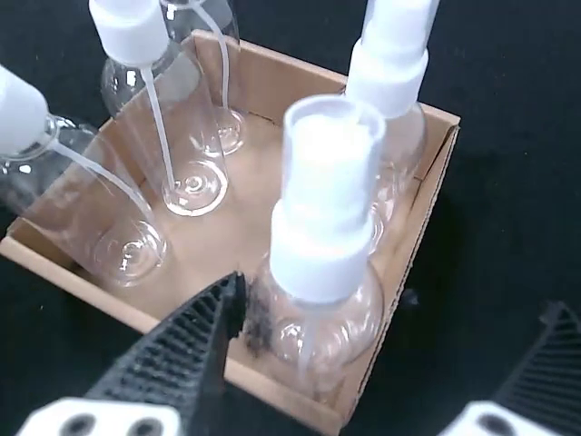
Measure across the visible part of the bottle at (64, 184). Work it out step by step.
Physical size ~ 3.9 cm
Edge pixels: (32, 224), (101, 138)
Apparent size = sqrt((101 - 32)**2 + (224 - 138)**2) = 110 px
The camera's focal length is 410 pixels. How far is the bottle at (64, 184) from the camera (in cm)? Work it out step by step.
Depth = focal length * physical size / apparent size = 410 * 3.9 / 110 = 14.5 cm
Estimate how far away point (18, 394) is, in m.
0.19
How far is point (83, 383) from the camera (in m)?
0.19
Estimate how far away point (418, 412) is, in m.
0.18
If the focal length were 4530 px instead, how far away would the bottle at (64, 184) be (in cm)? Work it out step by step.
Depth = focal length * physical size / apparent size = 4530 * 3.9 / 110 = 160.6 cm
